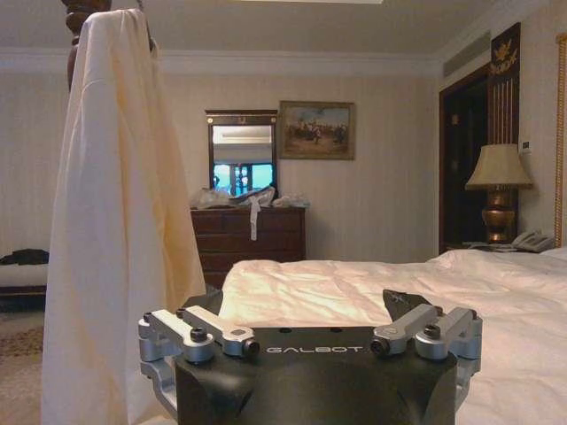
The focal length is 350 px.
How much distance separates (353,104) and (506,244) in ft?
6.912

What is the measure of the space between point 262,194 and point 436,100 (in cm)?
226.2

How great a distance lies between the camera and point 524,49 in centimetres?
261.6

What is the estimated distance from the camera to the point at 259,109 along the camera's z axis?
12.234ft

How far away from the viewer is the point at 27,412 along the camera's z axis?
5.261 feet

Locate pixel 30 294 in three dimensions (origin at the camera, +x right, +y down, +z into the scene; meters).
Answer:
(-2.147, 0.660, 2.919)

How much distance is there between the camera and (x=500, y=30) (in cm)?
286.3

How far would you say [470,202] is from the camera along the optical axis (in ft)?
12.066

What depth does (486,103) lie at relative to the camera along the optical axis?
133.89 inches

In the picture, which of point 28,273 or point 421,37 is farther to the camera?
point 421,37

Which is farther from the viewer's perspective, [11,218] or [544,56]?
[11,218]

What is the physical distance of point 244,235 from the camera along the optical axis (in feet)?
10.710

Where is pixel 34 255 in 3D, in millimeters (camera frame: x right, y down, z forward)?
(-2518, 393, 3473)

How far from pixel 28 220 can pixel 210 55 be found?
8.392ft

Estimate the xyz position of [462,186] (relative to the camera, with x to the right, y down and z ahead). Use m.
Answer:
(1.893, -0.322, 3.717)

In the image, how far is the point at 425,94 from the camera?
3.878 metres

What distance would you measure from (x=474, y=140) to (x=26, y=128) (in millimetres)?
4622

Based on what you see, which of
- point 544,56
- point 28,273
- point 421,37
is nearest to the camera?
point 544,56

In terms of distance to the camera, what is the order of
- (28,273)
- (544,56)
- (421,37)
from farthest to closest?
(421,37) > (28,273) > (544,56)

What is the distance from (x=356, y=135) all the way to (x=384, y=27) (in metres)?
1.077

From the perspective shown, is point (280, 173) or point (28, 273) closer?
point (28, 273)

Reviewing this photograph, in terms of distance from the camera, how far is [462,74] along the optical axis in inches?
135.26

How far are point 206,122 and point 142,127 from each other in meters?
3.389
